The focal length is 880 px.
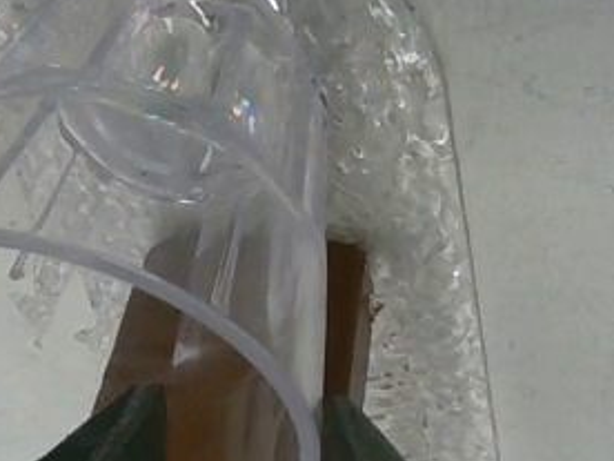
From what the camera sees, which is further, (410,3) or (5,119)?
(410,3)

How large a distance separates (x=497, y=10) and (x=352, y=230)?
2.69 inches

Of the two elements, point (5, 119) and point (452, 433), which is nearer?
point (5, 119)

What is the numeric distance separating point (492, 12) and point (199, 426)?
0.102 metres

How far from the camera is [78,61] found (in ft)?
0.515

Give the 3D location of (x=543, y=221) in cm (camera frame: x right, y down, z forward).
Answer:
(5.7, -0.2, 21.6)

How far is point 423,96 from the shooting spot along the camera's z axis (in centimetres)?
19.5

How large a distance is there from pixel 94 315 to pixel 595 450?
16.5cm

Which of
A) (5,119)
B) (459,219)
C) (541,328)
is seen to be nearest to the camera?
(5,119)

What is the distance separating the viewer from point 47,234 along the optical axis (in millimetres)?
122

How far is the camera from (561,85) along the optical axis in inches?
7.49

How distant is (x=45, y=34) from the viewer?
0.171m

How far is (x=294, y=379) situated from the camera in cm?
12.9

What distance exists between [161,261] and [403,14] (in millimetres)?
84

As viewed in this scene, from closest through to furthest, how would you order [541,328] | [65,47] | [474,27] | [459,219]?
[65,47]
[474,27]
[459,219]
[541,328]

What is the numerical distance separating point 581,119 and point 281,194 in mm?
78

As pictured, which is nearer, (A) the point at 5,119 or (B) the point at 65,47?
(A) the point at 5,119

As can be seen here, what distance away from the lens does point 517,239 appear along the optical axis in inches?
8.73

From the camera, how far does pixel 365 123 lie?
0.203 meters

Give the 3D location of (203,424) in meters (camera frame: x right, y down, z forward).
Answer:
(-0.021, 0.039, 0.174)

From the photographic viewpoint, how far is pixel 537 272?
0.751 ft

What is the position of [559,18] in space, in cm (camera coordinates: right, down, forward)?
(5.0, -4.1, 17.9)
